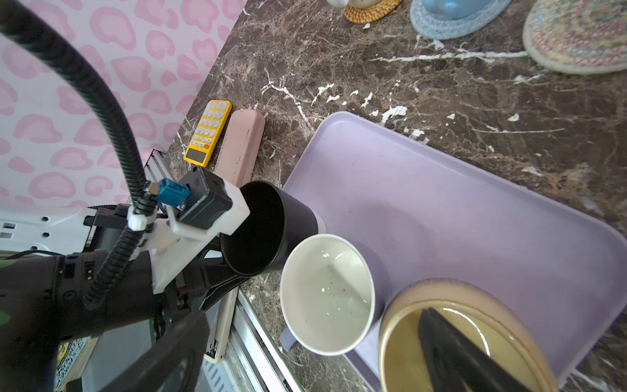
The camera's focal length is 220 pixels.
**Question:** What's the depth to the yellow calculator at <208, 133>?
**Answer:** roughly 46.0cm

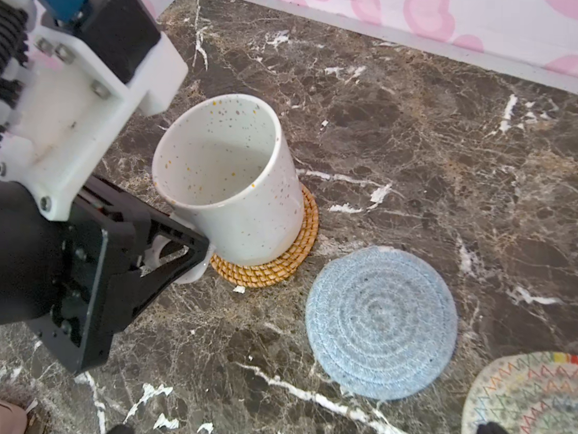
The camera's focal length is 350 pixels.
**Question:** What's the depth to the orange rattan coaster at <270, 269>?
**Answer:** roughly 28.8cm

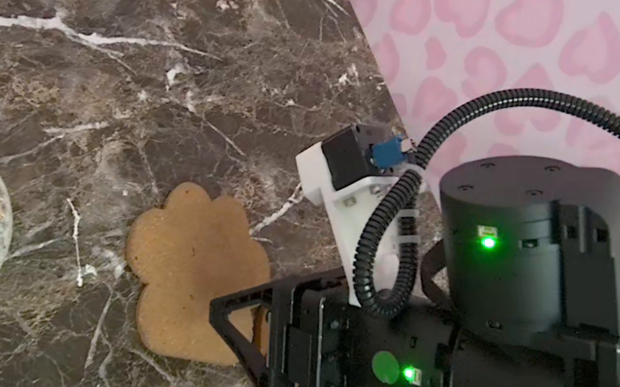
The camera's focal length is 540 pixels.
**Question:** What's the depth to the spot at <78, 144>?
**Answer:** roughly 36.4cm

